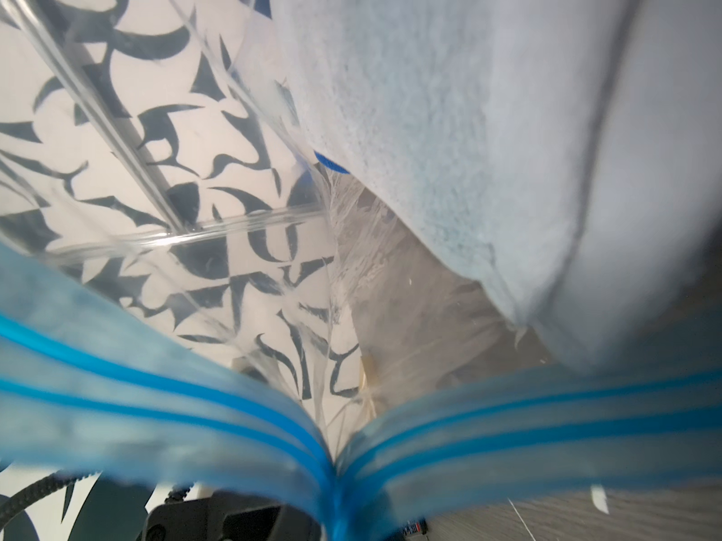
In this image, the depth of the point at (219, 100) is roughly 22.7 inches.
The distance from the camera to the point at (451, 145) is 2.5 inches.
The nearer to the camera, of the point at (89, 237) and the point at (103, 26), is the point at (103, 26).
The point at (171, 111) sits 23.9 inches from the camera.
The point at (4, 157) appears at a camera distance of 17.2 inches.
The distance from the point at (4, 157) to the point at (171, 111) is 10.9 inches.
